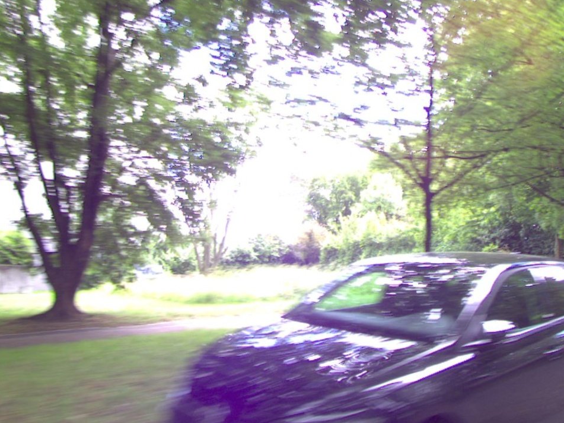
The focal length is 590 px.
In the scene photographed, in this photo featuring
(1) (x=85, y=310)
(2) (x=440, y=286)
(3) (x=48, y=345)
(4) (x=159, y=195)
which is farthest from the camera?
(4) (x=159, y=195)

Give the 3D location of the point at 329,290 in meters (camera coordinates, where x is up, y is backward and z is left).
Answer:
(-0.58, -4.45, -0.36)

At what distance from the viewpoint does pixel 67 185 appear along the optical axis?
13388 millimetres

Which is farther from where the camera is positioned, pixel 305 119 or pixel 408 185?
pixel 408 185

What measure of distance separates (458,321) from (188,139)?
8693 mm

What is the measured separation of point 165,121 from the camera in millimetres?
13350

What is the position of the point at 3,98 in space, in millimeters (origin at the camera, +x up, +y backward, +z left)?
(2439, -13384, 6285)

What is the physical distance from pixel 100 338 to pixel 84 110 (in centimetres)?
511

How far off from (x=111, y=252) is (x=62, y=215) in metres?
1.47

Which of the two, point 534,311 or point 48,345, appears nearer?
point 534,311

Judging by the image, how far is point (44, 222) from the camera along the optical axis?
14843mm

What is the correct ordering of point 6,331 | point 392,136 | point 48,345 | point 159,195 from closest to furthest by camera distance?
point 48,345 → point 6,331 → point 392,136 → point 159,195

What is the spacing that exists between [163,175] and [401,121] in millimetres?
6445

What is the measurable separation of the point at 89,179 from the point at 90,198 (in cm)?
71

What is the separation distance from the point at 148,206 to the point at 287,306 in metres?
11.0

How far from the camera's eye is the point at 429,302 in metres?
4.93

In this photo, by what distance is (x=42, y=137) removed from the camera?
12392 mm

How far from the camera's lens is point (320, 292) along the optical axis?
174 inches

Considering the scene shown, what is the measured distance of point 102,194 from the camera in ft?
44.3

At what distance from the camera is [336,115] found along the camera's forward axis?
1148 cm

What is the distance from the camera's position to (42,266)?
13.1 metres

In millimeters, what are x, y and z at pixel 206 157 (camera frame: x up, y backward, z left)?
(1225, -13999, 1801)

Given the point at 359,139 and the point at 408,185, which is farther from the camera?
the point at 408,185
